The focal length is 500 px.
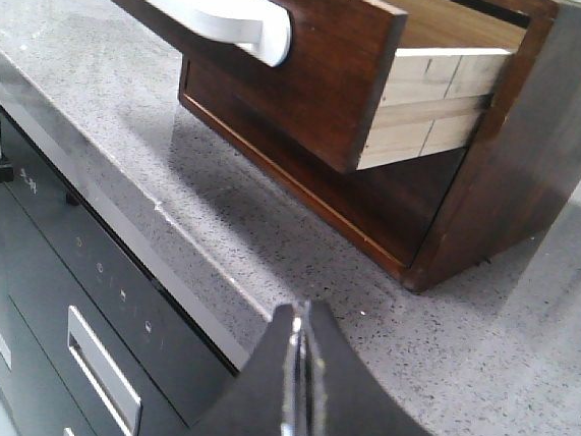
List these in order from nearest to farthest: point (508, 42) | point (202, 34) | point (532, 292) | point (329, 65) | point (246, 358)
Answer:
point (329, 65) → point (202, 34) → point (508, 42) → point (246, 358) → point (532, 292)

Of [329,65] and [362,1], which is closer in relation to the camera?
[362,1]

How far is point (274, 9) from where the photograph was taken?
0.252 m

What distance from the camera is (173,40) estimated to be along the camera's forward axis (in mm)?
342

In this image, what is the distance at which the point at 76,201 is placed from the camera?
0.516 metres

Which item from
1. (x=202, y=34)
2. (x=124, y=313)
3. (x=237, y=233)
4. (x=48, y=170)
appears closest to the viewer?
(x=202, y=34)

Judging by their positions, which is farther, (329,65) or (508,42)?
(508,42)

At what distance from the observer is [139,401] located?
0.507 m

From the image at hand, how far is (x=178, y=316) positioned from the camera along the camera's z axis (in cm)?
39.9

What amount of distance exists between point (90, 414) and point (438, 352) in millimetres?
496

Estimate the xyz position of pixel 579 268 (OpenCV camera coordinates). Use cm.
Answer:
(26.6, 4.6, 45.8)

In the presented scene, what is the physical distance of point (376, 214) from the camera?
37.3 centimetres

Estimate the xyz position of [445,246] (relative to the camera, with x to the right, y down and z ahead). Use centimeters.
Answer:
(10.7, 1.9, 34.4)

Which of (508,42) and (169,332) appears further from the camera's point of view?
(169,332)

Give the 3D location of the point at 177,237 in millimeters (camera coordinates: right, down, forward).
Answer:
(-83, 14, 367)

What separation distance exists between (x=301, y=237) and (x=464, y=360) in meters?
0.144

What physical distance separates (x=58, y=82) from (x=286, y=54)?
35.2cm

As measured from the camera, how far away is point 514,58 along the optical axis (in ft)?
0.920

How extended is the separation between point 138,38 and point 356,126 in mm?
554

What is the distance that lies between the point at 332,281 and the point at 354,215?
0.210 ft

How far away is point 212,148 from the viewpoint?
47.6cm

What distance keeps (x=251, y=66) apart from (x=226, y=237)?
0.439 feet

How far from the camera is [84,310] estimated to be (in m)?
0.567
